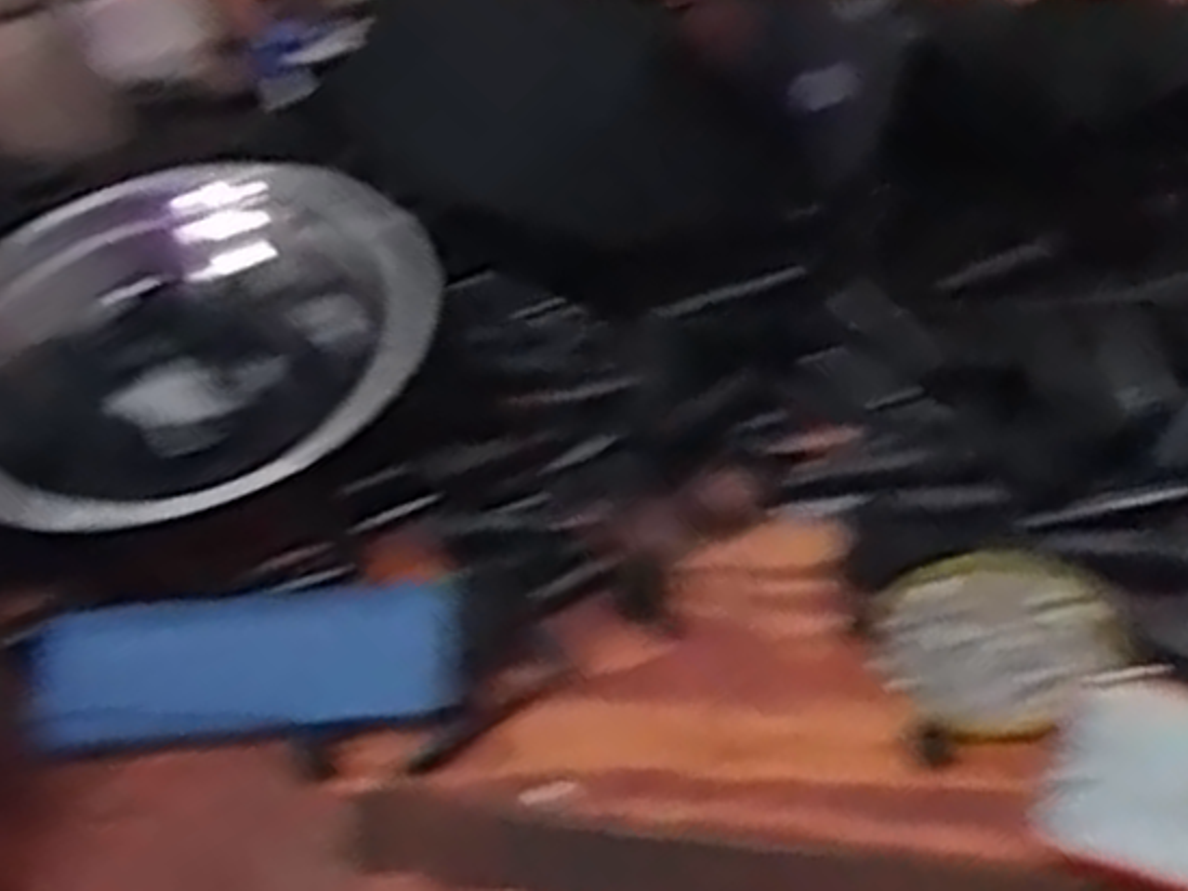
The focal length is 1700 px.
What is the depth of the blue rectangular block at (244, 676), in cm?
67.9
